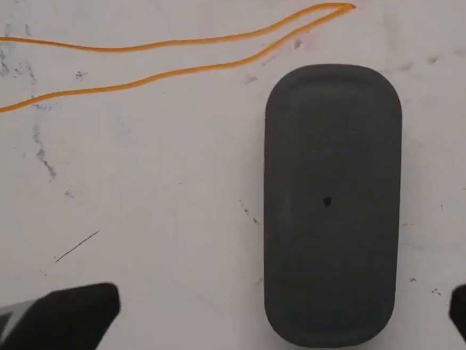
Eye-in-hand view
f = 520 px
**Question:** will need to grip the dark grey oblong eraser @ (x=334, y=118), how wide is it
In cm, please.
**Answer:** 5.9 cm

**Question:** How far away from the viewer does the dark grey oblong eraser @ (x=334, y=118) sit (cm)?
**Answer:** Around 21.7 cm.

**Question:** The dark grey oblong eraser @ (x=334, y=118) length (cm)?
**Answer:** 12.6 cm or so.

